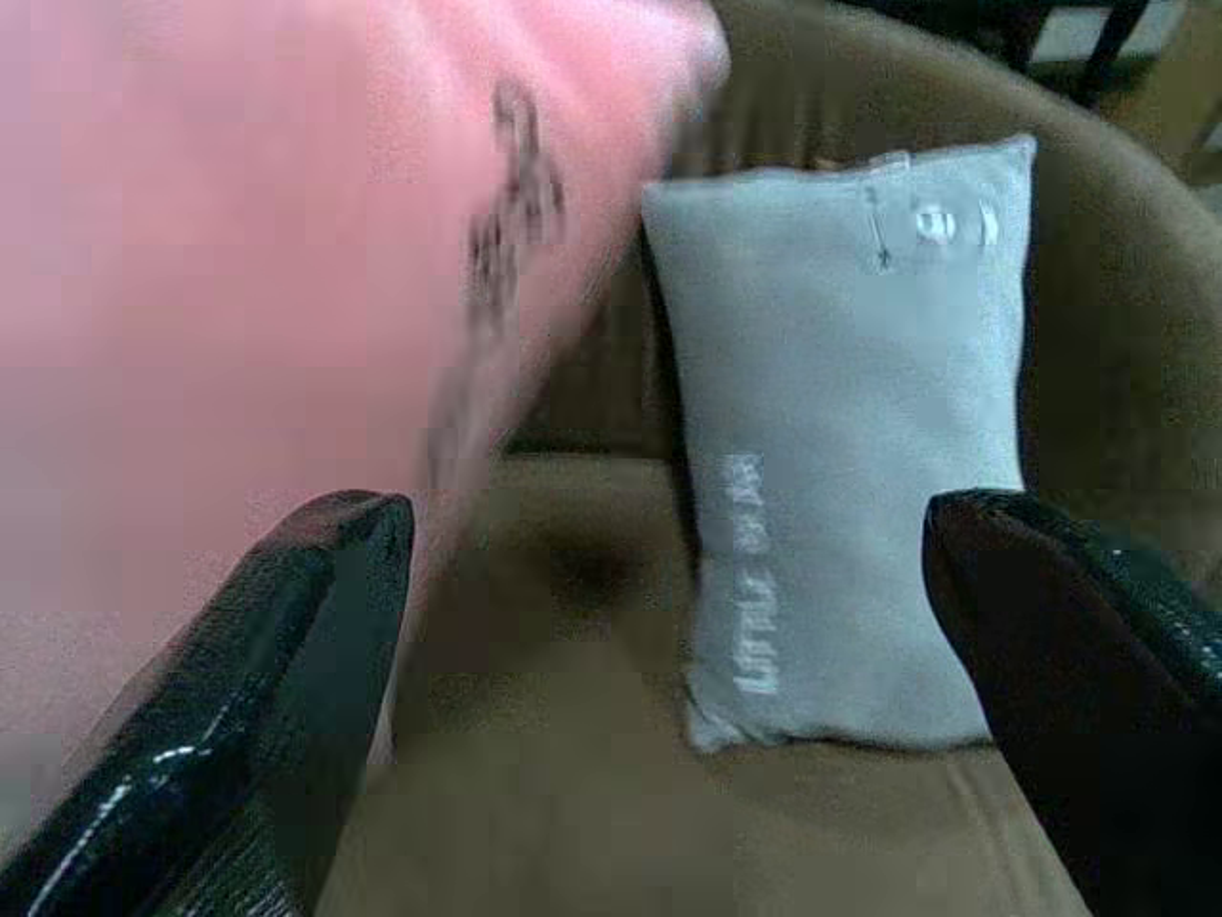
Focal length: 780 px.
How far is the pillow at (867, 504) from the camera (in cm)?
53.4
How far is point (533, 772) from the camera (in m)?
0.487
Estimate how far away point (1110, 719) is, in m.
0.070
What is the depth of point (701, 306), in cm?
58.2
